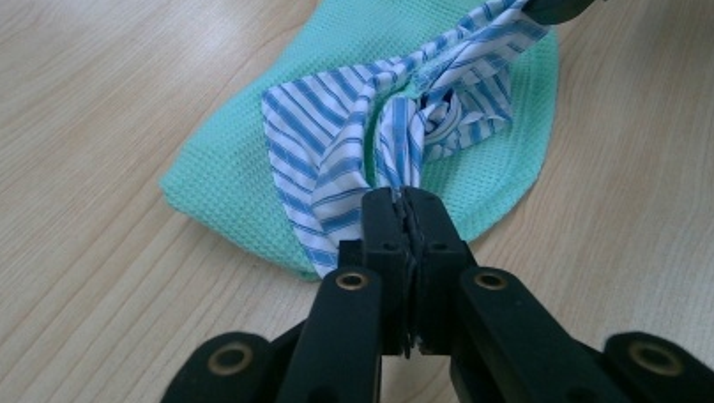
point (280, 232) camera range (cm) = 13.7
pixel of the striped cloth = (336, 152)
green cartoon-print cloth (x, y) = Green cartoon-print cloth not visible.
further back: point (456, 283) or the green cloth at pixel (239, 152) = green cloth at pixel (239, 152)
